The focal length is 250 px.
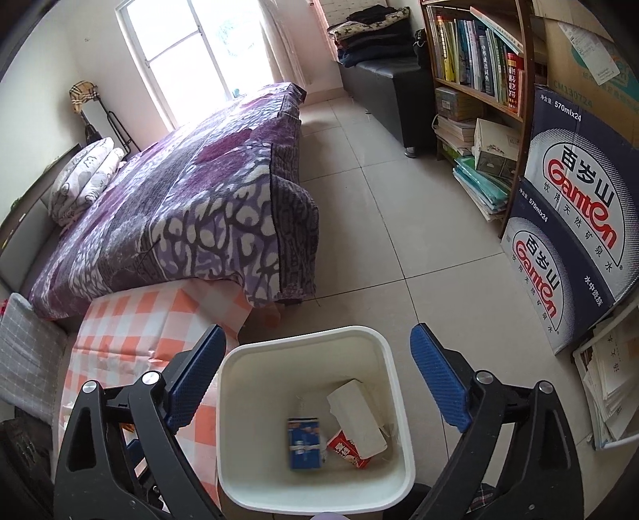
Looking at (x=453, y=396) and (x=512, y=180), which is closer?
(x=453, y=396)

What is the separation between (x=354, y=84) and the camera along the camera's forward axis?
137.6cm

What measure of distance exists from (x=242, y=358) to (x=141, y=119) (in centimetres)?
286.9

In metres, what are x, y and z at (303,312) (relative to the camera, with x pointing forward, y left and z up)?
(0.637, 0.042, -0.134)

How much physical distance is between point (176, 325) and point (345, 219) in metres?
0.616

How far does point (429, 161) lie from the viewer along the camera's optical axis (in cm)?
92.7

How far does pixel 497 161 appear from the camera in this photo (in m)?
0.489

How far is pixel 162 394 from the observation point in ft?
0.199

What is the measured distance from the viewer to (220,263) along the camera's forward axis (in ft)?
1.414

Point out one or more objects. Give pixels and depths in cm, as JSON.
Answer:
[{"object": "white box", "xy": [358, 404], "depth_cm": 40.1}, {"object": "white trash bin", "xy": [304, 340], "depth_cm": 29.7}, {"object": "blue biscuit box", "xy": [304, 442], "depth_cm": 36.9}, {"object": "red wrapper", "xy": [348, 448], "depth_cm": 36.2}]

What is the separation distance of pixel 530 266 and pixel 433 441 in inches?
18.26

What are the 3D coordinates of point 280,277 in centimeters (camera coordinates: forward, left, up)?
(46.8, 7.4, -3.1)

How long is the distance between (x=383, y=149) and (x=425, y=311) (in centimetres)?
84.8

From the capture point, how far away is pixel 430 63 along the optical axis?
24.19 inches

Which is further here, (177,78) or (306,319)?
(177,78)

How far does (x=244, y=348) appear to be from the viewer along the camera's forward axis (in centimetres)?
30.7

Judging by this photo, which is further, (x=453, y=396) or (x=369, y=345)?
(x=369, y=345)

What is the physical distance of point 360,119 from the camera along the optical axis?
55.95 inches
